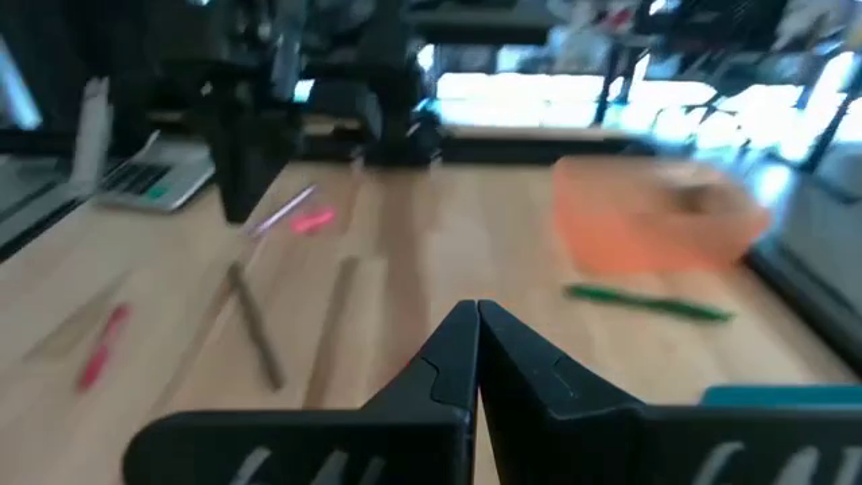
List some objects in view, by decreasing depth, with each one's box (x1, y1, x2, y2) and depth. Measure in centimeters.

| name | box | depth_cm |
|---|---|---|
| silver laptop | [96, 137, 214, 212] | 52.0 |
| pink object | [552, 158, 769, 275] | 39.7 |
| green marker | [566, 284, 734, 323] | 37.6 |
| red pen | [77, 303, 131, 392] | 34.5 |
| dark gray pen | [228, 261, 284, 391] | 31.0 |
| teal plastic object | [700, 385, 862, 410] | 23.6 |

